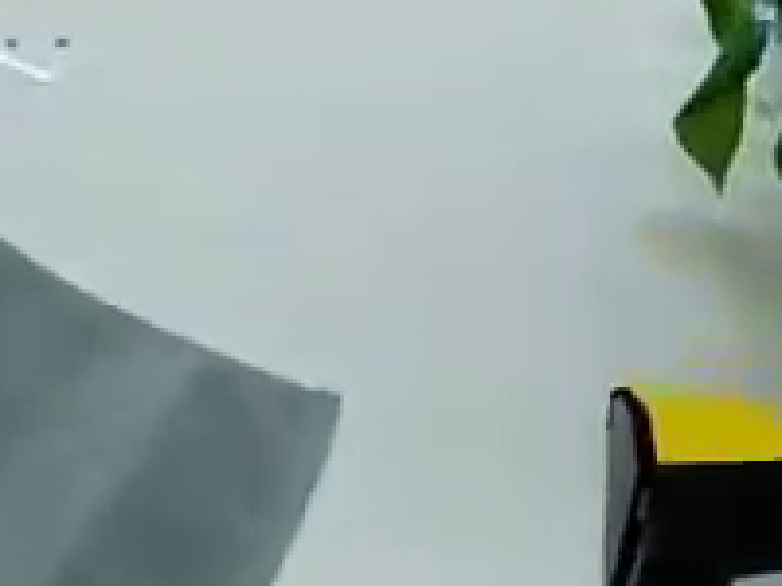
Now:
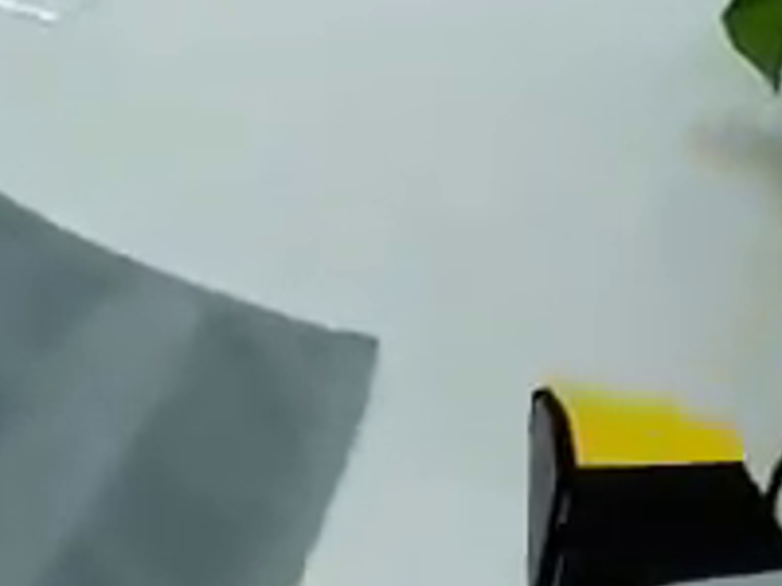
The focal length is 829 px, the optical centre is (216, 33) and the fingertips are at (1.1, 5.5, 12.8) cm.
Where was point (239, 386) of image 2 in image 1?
[220, 430]
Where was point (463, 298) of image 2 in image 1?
[420, 363]
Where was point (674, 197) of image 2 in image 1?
[617, 283]
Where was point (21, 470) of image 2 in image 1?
[19, 493]
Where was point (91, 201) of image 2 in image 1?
[92, 256]
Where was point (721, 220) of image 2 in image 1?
[663, 307]
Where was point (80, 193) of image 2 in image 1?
[82, 248]
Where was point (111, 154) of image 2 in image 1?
[110, 215]
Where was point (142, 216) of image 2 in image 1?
[138, 275]
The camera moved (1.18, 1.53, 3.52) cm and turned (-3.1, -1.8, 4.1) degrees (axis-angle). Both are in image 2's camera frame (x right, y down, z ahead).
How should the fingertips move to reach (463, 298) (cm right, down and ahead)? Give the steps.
Match in image 1: (420, 363)
Lens distortion: too large to triangulate
Depth: about 27.6 cm
Right of the camera: about 8.8 cm
Down from the camera: about 9.5 cm
Offset = (right, down, depth) - fingertips = (8.8, 9.5, 27.6) - (1.1, 5.5, 12.8) = (7.7, 4.0, 14.8) cm
If I closed now, would that point be between the fingertips? no
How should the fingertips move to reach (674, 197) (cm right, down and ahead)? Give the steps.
Match in image 1: (617, 283)
Lens distortion: too large to triangulate
Depth: about 31.0 cm
Right of the camera: about 19.6 cm
Down from the camera: about 7.0 cm
Offset = (right, down, depth) - fingertips = (19.6, 7.0, 31.0) - (1.1, 5.5, 12.8) = (18.5, 1.5, 18.2) cm
If I closed now, would that point be between the fingertips? no
